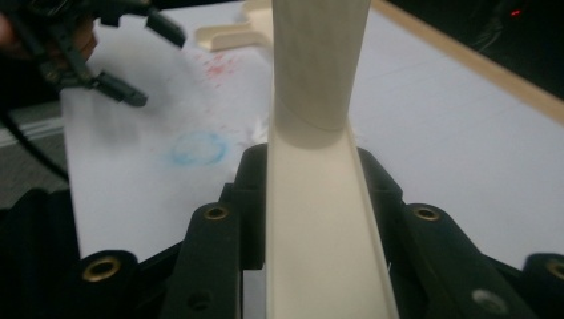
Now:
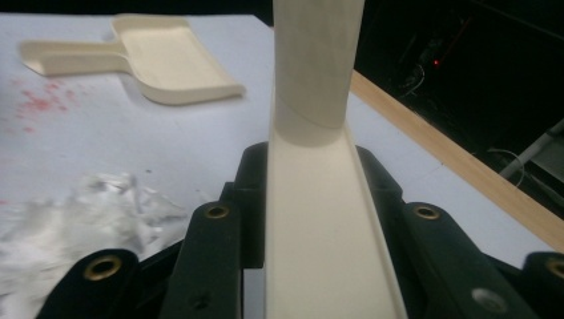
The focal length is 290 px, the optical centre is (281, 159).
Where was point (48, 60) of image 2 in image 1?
[214, 39]
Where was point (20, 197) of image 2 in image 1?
[232, 124]
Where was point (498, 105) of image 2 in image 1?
out of view
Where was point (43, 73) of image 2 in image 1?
[211, 49]
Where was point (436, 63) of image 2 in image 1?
[516, 13]
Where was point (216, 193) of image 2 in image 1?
hidden
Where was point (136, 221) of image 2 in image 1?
hidden
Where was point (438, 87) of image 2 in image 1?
[517, 40]
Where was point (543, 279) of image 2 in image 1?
on the gripper
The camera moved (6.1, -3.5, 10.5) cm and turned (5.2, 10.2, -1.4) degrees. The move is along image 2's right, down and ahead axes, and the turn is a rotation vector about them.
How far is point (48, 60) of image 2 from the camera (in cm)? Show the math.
Same point in image 1: (214, 39)
Lens distortion: small
Corrected for the turn = (214, 39) rotated by (-5.2, -10.2, 1.4) degrees = (163, 61)
Parallax in x = 163 - 48 = 115 px
Pixels from centre = 163 - 281 = -118 px
Depth = (focal length * move right - pixels from centre * move ahead) / parallax = (290 * 6.1 - (-118) * 10.5) / 115 = (1769 - (-1239)) / 115 = 3008 / 115 = 26.2 cm
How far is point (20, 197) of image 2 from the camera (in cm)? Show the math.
Same point in image 1: (232, 124)
Lens distortion: small
Corrected for the turn = (232, 124) rotated by (-5.2, -10.2, 1.4) degrees = (178, 148)
Parallax in x = 178 - 20 = 158 px
Pixels from centre = 178 - 281 = -103 px
Depth = (focal length * move right - pixels from centre * move ahead) / parallax = (290 * 6.1 - (-103) * 10.5) / 158 = (1769 - (-1081.5)) / 158 = 2850.5 / 158 = 18.0 cm
